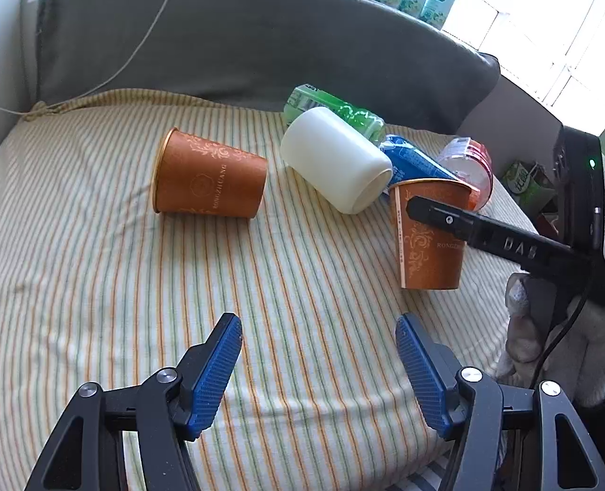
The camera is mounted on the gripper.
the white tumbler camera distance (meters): 0.243
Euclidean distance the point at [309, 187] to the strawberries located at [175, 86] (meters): Not visible.
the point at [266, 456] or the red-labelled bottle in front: point at [266, 456]
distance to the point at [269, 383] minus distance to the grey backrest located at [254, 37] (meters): -0.156
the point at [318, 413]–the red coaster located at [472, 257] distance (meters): Not visible.
